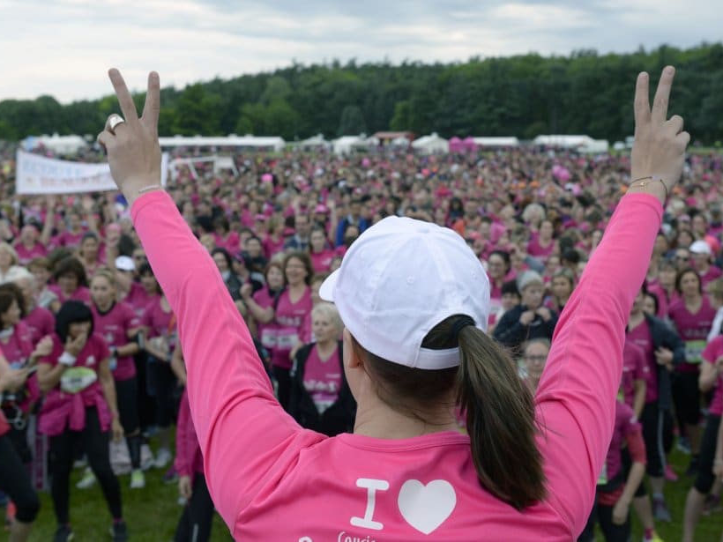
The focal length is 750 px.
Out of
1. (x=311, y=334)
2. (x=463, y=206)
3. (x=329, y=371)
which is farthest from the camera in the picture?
(x=463, y=206)

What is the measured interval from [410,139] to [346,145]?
38.6 feet

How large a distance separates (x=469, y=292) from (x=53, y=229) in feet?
39.1

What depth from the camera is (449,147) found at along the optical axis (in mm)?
53461

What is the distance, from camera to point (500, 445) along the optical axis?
950mm

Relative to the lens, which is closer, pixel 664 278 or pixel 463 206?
pixel 664 278

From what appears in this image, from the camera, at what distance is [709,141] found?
7021 centimetres

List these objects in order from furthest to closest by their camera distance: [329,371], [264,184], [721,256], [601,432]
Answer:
[264,184], [721,256], [329,371], [601,432]

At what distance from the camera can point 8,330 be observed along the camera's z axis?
5.76 meters

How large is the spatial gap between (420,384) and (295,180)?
79.1 ft

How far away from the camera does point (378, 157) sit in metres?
43.0

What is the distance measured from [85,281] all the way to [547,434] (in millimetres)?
6434

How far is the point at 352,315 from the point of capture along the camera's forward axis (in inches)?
41.3

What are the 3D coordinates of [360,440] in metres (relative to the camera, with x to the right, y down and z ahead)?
(0.00, 0.23, 1.03)

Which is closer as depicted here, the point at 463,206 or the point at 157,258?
the point at 157,258

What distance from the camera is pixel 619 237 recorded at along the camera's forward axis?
1235mm

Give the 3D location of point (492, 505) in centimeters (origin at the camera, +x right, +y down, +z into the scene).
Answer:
(17, 30, 95)

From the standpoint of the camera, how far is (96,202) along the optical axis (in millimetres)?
15585

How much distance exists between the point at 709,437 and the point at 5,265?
6.42 m

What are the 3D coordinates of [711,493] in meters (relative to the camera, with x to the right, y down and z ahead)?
(2.81, 1.79, 6.01)

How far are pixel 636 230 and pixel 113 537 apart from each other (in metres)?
5.36

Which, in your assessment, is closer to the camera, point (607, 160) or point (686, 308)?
point (686, 308)

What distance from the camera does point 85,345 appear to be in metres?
5.37
